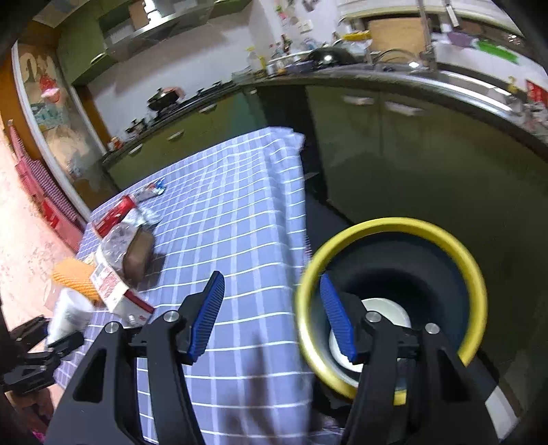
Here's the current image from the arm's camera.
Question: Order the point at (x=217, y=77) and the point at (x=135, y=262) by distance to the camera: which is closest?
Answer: the point at (x=135, y=262)

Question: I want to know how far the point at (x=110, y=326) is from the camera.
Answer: 6.0 cm

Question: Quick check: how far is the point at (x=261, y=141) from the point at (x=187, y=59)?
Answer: 183.9 cm

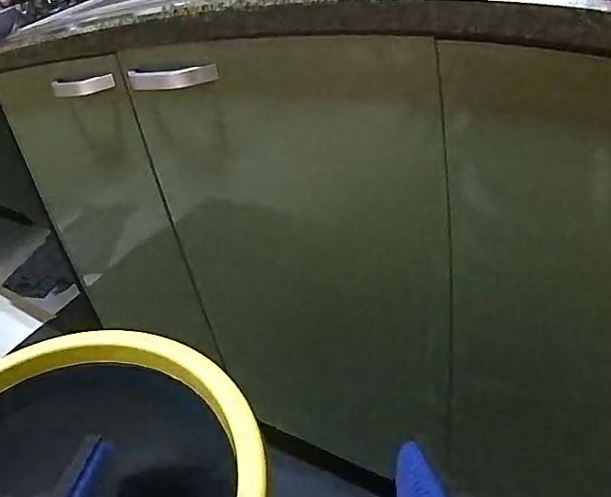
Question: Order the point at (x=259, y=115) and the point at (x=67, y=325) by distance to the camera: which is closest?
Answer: the point at (x=259, y=115)

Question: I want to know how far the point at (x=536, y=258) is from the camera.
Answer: 45.4 cm

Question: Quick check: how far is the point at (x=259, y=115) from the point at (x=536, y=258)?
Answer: 29.6 cm

